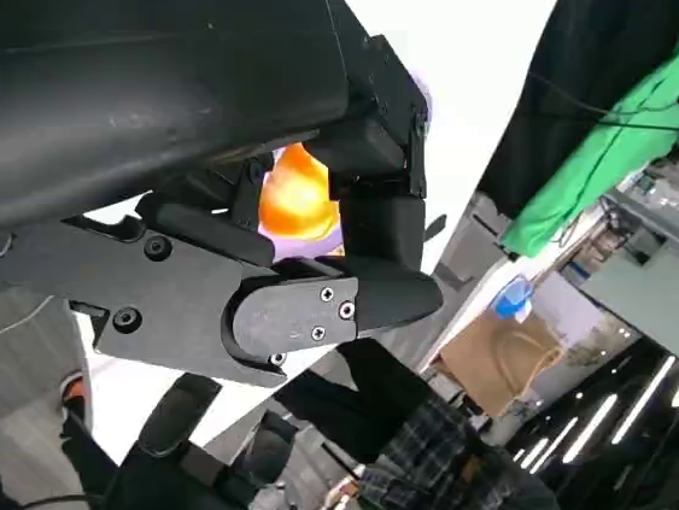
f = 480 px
Need the farther of the spot at pixel x=581, y=474 and the spot at pixel x=457, y=150 from the camera.
Answer: the spot at pixel x=581, y=474
what is distance of the spot at pixel x=531, y=148 to the camera
Answer: roughly 811 mm
Where along the depth axis is the spot at pixel x=524, y=456, counting from the camera?
Answer: roughly 4969 mm
I wonder if the spot at pixel x=299, y=246 is further away from the camera than the spot at pixel x=352, y=506. Return a boolean.
Answer: false
What's the z-distance of the spot at pixel x=538, y=3 from the camera?
Answer: roughly 457 mm
